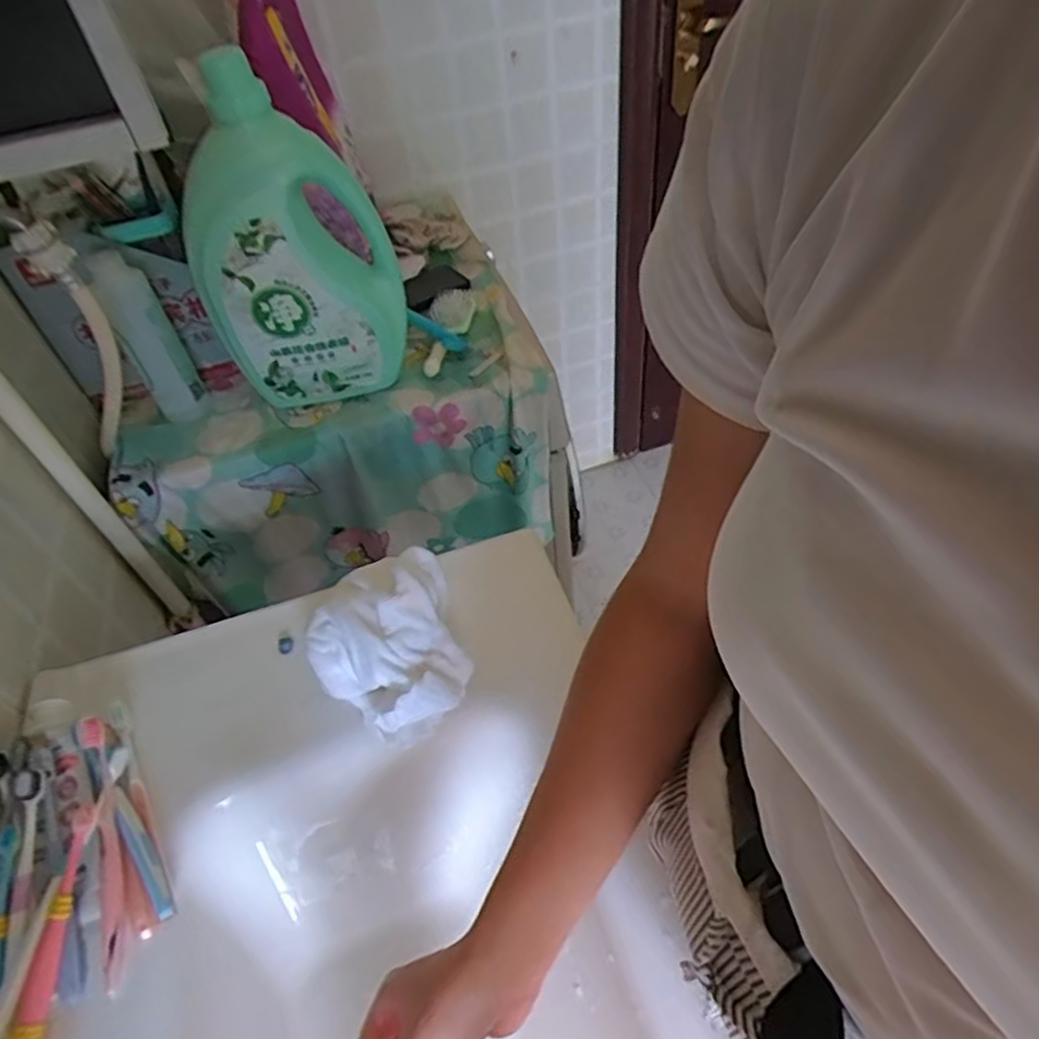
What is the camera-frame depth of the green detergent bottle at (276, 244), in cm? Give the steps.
Edge pixels: (198, 57), (366, 394)
Real size parallel to the image plane ≈ 42.7 cm
Size in the image = √((366 - 198)² + (394 - 57)²) = 377 px
Focal length ≈ 670 px
Depth = focal length × real size / size in the image = 670 × 42.7 / 377 = 75.9 cm
